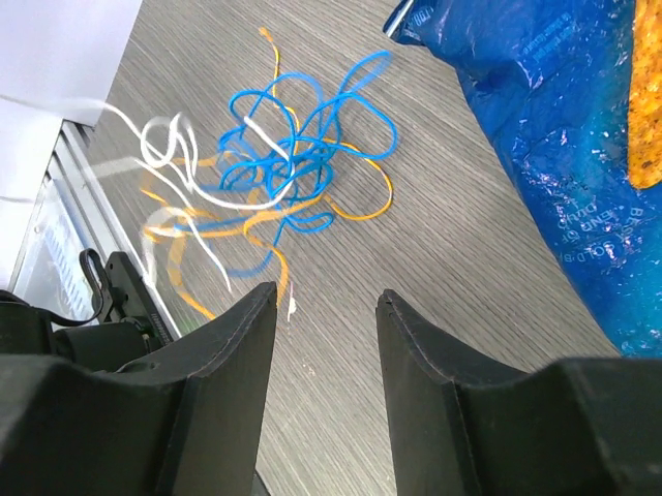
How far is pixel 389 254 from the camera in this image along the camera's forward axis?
0.204 meters

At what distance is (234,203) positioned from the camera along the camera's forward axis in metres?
0.277

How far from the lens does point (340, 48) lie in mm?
226

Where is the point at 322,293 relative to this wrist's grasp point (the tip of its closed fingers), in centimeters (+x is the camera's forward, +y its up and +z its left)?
(7.9, -0.8, 0.3)

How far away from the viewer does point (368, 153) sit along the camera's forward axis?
213mm

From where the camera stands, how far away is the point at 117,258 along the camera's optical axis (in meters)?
0.357

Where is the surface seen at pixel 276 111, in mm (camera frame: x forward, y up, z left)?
(255, 86, 35)

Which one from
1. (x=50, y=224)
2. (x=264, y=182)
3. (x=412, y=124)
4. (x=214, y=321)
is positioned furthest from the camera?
(x=50, y=224)

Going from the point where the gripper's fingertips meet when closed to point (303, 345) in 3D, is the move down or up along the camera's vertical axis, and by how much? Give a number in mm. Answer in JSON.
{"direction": "down", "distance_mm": 39}

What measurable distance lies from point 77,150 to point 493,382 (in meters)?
0.505

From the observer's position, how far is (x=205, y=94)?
30.2 cm

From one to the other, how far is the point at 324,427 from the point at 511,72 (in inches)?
7.63

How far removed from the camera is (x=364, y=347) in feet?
0.692

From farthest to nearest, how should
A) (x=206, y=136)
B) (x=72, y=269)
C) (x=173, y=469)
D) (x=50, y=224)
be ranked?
(x=50, y=224) > (x=72, y=269) > (x=206, y=136) > (x=173, y=469)

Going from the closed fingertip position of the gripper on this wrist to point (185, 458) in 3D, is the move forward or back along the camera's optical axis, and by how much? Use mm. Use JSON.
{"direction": "back", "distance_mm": 85}

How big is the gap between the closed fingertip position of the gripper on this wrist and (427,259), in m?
0.064

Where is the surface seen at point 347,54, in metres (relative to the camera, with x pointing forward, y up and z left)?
(0.223, 0.107, -0.008)

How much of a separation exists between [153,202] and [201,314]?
0.369 feet

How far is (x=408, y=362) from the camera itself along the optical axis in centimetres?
8.8

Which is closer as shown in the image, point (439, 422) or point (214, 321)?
point (439, 422)

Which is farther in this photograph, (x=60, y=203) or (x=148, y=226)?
(x=60, y=203)

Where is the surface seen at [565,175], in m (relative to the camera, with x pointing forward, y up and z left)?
(0.134, 0.024, -0.077)

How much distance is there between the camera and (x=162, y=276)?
328mm

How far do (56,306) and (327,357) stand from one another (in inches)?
15.12

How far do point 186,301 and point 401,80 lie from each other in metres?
0.219

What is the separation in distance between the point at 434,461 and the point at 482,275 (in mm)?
120

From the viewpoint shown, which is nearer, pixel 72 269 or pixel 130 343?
pixel 130 343
